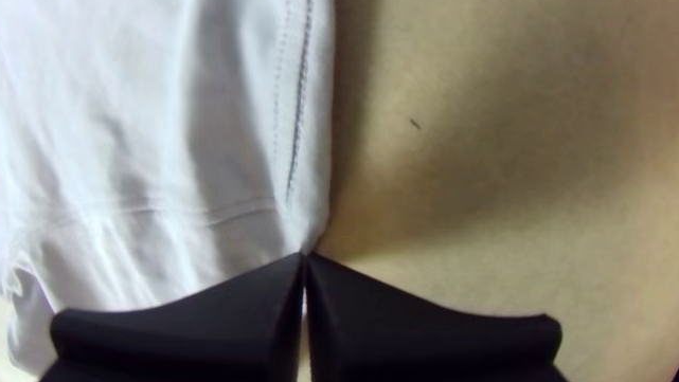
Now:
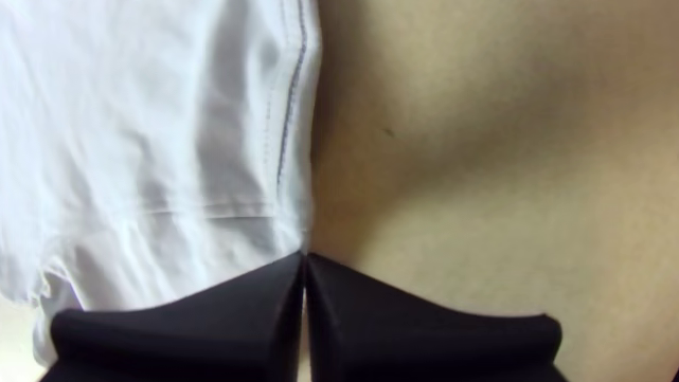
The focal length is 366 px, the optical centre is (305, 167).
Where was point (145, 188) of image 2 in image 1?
[121, 182]
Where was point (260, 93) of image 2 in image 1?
[259, 73]
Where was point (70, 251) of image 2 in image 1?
[36, 247]
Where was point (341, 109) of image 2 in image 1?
[356, 93]
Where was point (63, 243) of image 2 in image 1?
[28, 238]
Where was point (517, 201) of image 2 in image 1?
[554, 211]
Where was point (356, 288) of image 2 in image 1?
on the gripper
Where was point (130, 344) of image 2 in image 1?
on the gripper
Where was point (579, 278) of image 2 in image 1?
[605, 294]
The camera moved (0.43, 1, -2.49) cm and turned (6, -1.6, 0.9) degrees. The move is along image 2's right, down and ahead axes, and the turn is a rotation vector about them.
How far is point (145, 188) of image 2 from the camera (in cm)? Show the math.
In image 1: (121, 182)
Lens distortion: too large to triangulate
Depth by eye ≈ 15.5 cm
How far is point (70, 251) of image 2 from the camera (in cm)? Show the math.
In image 1: (36, 247)
Lens distortion: too large to triangulate
Depth by eye ≈ 16.7 cm
